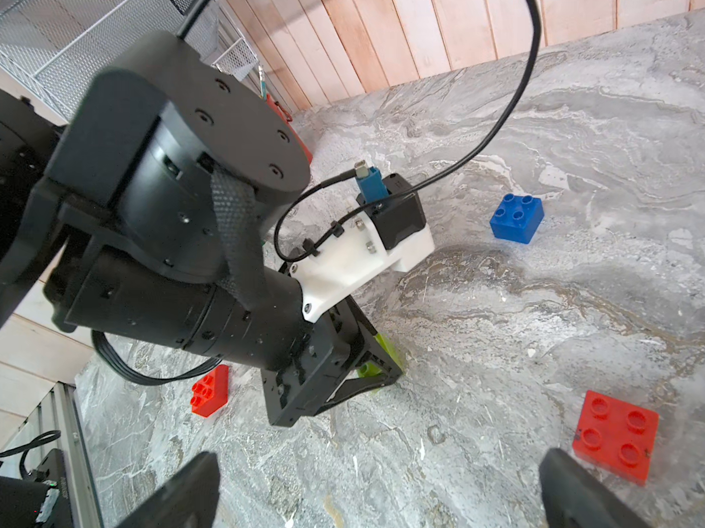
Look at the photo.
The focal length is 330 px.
The camera is separated from the flat red brick at pixel (615, 444) by 0.173 metres.
To grasp the blue brick at pixel (518, 219), the gripper must open about 0.037 metres.
